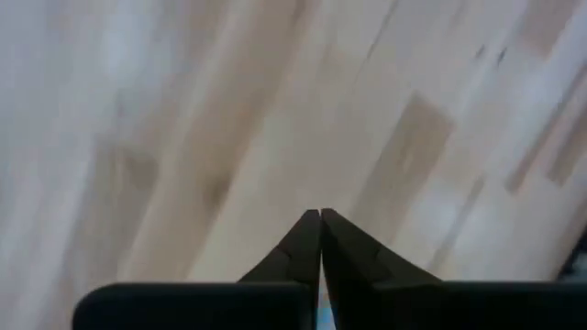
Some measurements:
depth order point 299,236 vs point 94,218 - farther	point 94,218
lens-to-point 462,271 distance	26 cm
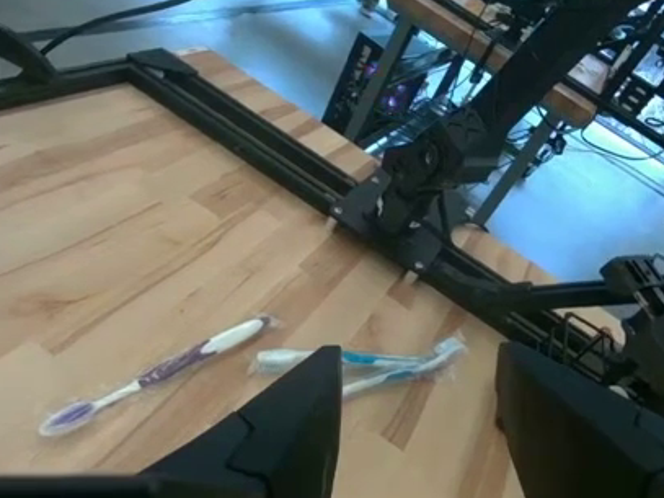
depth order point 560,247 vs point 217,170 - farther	point 560,247
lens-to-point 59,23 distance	242 cm
